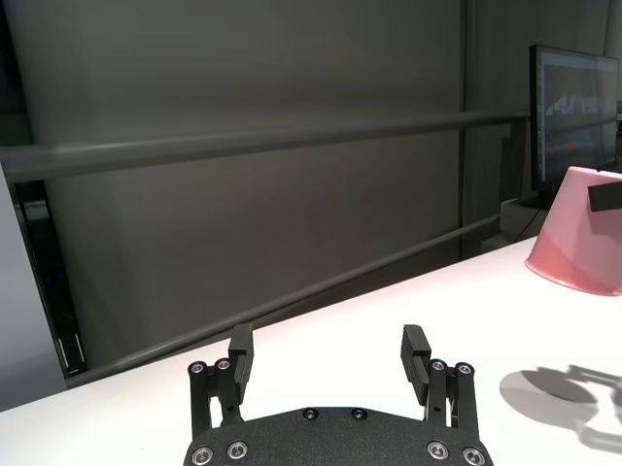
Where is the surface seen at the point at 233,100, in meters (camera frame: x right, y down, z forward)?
(-0.175, -0.312, 0.898)

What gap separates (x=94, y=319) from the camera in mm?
798

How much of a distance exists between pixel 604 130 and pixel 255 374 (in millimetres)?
1539

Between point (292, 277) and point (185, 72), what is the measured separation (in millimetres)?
586

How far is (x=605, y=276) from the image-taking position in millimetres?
259

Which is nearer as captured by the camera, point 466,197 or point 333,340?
point 333,340

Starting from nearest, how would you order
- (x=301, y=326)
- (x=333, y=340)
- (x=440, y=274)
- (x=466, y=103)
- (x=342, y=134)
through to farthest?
(x=333, y=340)
(x=301, y=326)
(x=440, y=274)
(x=342, y=134)
(x=466, y=103)

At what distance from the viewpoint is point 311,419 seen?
108 millimetres

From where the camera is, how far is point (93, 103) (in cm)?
72.8

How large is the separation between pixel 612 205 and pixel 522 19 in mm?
1772

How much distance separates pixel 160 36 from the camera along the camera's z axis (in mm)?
778

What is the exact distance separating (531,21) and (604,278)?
6.081 ft

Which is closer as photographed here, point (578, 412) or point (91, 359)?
point (578, 412)

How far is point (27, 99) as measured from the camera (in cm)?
69.1

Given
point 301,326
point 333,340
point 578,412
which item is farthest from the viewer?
point 301,326

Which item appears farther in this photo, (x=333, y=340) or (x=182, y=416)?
(x=333, y=340)

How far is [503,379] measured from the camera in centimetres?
35.9

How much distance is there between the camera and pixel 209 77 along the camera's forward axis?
2.800 ft

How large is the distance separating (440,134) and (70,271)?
1227 millimetres

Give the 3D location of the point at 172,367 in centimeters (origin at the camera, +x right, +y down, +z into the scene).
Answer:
(-14.8, 14.8, 41.5)

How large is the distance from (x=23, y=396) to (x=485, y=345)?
0.512m

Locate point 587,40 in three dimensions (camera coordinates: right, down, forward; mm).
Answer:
(1505, -1035, 2032)

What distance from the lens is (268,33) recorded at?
0.923 meters
